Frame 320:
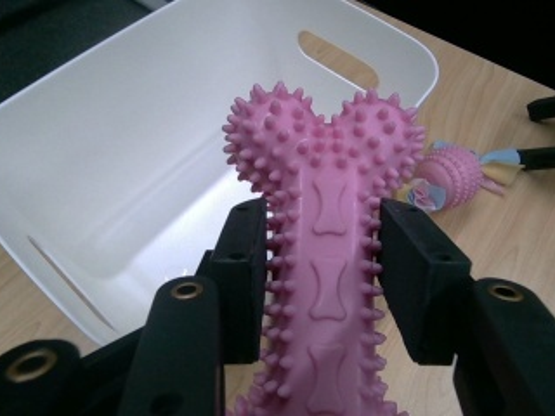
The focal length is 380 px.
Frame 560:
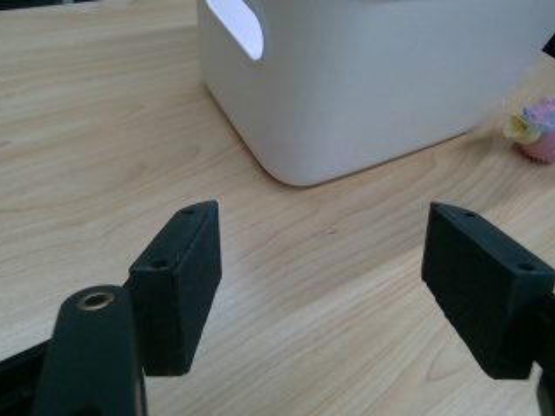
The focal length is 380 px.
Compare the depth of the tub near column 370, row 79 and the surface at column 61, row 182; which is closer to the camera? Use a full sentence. Of the tub near column 370, row 79 and the surface at column 61, row 182, the camera is closer to the tub near column 370, row 79.
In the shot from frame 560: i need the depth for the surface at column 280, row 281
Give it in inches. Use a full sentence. Measured from the camera, the surface at column 280, row 281 is 9.3 inches away.
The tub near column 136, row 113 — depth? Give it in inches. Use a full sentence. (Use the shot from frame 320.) The estimated depth of the tub near column 136, row 113 from the camera is 11.5 inches.
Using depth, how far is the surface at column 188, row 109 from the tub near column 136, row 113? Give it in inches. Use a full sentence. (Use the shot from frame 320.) The surface at column 188, row 109 and the tub near column 136, row 113 sit about 2.1 inches from each other.
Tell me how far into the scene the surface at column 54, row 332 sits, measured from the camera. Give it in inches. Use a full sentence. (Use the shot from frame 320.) The depth of the surface at column 54, row 332 is 11.8 inches.
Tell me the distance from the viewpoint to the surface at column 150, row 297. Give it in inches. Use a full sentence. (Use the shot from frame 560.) Looking through the camera, the surface at column 150, row 297 is about 2.8 inches away.
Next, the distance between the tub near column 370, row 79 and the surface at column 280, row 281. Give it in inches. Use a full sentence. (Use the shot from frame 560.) The tub near column 370, row 79 and the surface at column 280, row 281 sit about 5.2 inches from each other.
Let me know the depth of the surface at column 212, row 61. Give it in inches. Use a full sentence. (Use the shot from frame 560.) The camera sees the surface at column 212, row 61 at a depth of 11.4 inches.
